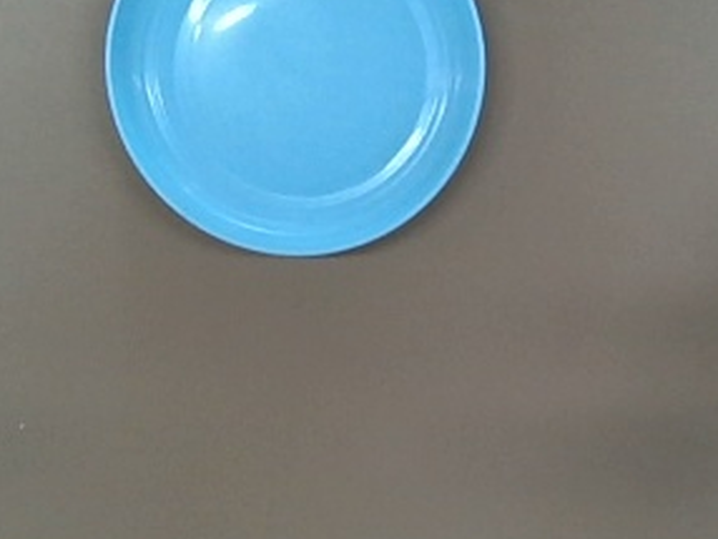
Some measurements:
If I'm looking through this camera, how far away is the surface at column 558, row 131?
~534 millimetres
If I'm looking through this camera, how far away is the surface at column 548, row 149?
~535 millimetres
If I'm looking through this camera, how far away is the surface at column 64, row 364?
~563 millimetres
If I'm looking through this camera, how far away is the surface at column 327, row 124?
~530 millimetres
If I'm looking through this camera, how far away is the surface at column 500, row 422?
~562 millimetres
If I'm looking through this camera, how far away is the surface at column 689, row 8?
~521 millimetres
